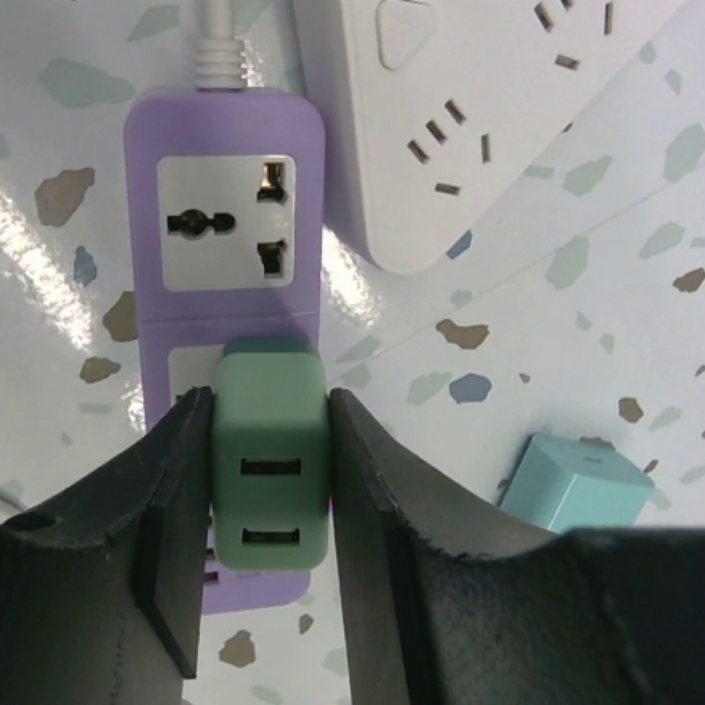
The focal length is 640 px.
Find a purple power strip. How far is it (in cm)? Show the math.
Pixel: (224, 190)
Edges: (134, 256), (319, 256)
Span in the image = 319 - 134 = 185 px
Physical span ≈ 4.8 cm
Distance = focal length · physical span / span in the image = 640 · 4.8 / 185 = 16.6 cm
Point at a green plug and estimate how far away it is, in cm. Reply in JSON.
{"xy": [267, 456], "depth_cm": 13.3}
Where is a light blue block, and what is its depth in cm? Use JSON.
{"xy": [578, 488], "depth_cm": 21.4}
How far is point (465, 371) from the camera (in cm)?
22.1
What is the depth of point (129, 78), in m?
0.17
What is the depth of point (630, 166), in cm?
20.3
